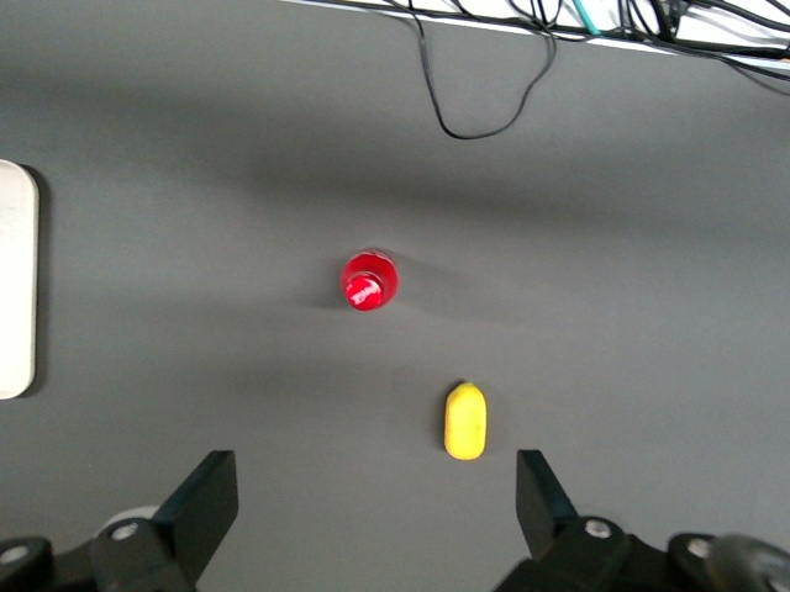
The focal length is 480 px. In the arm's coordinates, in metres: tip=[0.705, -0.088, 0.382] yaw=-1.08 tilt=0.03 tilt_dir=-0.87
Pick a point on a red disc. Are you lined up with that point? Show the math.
Red disc: pixel (369, 280)
Going straight down, the gripper lands at: (383, 302)
Gap right in the image: about -0.007 m
Gap up in the image: about 0.040 m
Image right, in the arm's axes = (cos(yaw), sin(yaw)) = (cos(-1.08), sin(-1.08)) = (0.471, -0.882)
Image up, in the arm's axes = (-sin(yaw), cos(yaw)) = (0.882, 0.471)
Move = gap right * image right + gap up * image up = -0.007 * (0.471, -0.882) + 0.040 * (0.882, 0.471) = (0.032, 0.025) m
New position = tip + move = (0.705, -0.088) + (0.032, 0.025) = (0.737, -0.063) m
Distance to move = sqrt(0.032^2 + 0.025^2) = 0.041 m
Lined up (within 0.02 m)? 0.041 >= 0.02, so no
